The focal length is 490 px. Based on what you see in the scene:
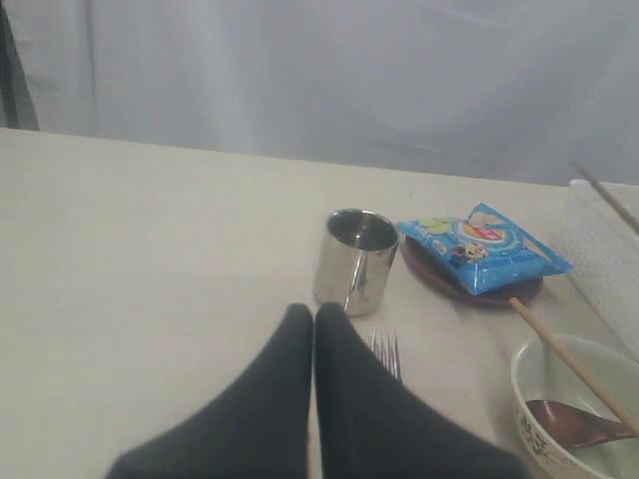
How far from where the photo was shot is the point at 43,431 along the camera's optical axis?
1.077 feet

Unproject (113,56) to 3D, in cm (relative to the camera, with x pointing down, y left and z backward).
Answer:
(-31.5, 40.0, -96.9)

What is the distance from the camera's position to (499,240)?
0.52 m

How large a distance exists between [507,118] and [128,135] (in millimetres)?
840

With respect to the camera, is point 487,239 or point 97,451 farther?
point 487,239

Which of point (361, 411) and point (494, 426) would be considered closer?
point (361, 411)

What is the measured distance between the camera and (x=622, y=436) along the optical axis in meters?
0.35

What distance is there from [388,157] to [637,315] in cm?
73.9

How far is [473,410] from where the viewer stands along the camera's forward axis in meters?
0.40

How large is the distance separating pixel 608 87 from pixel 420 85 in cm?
41.6

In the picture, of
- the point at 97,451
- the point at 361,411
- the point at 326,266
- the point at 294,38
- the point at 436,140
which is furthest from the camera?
the point at 436,140

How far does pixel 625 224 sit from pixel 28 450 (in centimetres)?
59.1

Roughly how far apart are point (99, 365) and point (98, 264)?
12.6 cm

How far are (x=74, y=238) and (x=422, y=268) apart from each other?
363 millimetres

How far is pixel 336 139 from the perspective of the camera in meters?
1.12

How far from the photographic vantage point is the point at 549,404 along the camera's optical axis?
375mm

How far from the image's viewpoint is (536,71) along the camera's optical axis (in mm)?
1066

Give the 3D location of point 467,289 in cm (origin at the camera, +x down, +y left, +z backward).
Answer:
(7.0, -14.5, -47.8)

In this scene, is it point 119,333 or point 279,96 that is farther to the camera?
point 279,96

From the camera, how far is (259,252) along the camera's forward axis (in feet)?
1.74

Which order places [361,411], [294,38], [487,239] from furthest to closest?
1. [294,38]
2. [487,239]
3. [361,411]

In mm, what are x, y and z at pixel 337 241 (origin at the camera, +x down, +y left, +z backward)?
(21, -17, -423)

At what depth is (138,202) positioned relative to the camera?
0.58m
